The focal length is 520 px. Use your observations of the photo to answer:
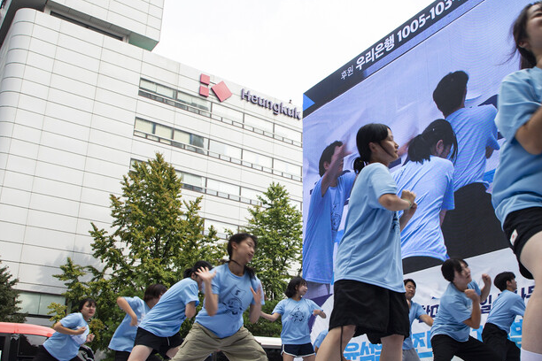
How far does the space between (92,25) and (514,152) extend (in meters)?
35.2

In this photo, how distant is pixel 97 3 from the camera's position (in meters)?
34.1

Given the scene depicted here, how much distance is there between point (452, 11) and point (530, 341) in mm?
8147

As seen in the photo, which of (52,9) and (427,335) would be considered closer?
(427,335)

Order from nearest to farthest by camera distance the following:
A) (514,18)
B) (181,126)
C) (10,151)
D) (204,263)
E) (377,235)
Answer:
(377,235) → (204,263) → (514,18) → (10,151) → (181,126)

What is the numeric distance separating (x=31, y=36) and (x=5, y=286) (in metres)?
14.1

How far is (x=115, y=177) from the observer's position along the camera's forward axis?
28.9m

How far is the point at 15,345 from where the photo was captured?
12661mm

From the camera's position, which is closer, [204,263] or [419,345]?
[204,263]

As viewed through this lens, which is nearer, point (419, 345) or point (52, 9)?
point (419, 345)

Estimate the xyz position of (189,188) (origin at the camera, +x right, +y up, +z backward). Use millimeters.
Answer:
(-4653, -531, -31412)

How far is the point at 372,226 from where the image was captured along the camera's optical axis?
131 inches

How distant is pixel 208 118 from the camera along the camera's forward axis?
3407cm

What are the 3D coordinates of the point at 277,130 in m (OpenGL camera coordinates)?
(0.53, 3.44, -36.94)

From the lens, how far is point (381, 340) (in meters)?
3.24

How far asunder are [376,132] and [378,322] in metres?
1.22

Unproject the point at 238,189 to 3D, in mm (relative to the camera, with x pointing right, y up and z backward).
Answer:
(-1936, -605, -32908)

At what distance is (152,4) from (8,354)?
2842cm

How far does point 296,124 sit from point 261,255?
15.8m

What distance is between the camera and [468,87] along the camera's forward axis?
26.9ft

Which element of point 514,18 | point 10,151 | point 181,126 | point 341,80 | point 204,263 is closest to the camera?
point 204,263

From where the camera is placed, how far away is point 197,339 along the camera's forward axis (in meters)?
4.88

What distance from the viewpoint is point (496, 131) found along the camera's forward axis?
7475mm
